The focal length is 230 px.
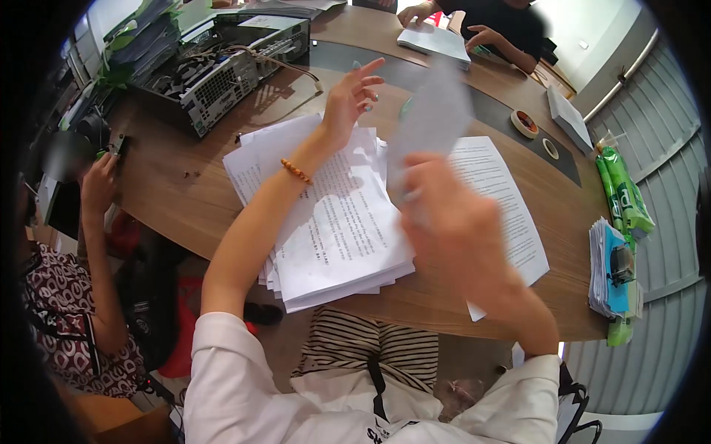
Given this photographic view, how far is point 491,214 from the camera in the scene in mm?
132

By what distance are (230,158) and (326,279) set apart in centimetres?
19.0

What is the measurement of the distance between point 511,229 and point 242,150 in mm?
428

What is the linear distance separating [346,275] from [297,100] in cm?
32.7

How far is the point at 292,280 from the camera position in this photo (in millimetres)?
228

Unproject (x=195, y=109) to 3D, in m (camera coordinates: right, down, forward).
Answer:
(-0.264, -0.181, 0.249)

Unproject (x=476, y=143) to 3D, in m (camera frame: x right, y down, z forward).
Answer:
(0.218, -0.161, 0.391)

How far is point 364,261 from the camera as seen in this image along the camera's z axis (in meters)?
0.241

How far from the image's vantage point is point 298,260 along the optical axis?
9.61 inches

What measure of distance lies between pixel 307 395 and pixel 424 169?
0.451m

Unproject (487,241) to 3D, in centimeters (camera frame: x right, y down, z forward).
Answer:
(7.7, 1.0, 13.0)

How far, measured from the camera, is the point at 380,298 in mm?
277

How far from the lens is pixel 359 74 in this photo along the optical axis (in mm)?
235

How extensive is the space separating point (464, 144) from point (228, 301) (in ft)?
1.441

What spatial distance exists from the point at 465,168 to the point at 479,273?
0.281 meters

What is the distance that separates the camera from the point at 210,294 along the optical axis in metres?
0.190

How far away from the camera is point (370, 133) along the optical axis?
32.4cm

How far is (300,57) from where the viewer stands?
40.0 centimetres
